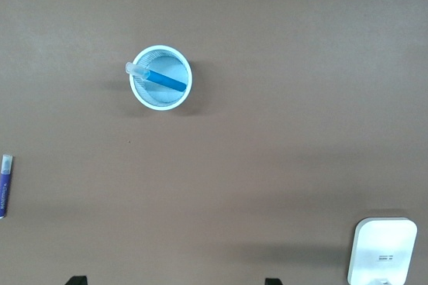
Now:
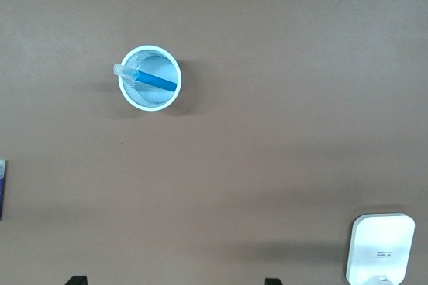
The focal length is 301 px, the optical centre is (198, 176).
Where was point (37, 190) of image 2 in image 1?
[43, 186]
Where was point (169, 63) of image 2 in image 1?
[179, 64]
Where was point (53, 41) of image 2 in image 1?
[64, 39]
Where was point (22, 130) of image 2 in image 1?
[30, 126]
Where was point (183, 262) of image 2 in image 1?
[186, 262]
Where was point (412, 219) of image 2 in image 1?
[414, 224]
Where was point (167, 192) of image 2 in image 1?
[172, 191]
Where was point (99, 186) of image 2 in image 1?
[105, 184]
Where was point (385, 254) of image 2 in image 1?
[387, 258]
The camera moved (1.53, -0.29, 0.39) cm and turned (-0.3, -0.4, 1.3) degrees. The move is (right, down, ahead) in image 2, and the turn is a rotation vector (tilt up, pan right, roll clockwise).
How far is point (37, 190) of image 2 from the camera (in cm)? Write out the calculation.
Same point in image 1: (43, 186)
Lens distortion: small
Corrected for the turn = (43, 186) rotated by (0.3, 0.4, -1.3) degrees = (46, 188)
Parallax in x = 46 - 37 = 9 px, too small to triangulate
Estimated depth ≈ 57.5 cm
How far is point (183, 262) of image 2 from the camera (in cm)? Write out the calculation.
Same point in image 1: (186, 262)
Lens distortion: small
Corrected for the turn = (186, 262) rotated by (0.3, 0.4, -1.3) degrees = (190, 261)
Parallax in x = 190 - 183 = 7 px, too small to triangulate
Estimated depth ≈ 62.5 cm
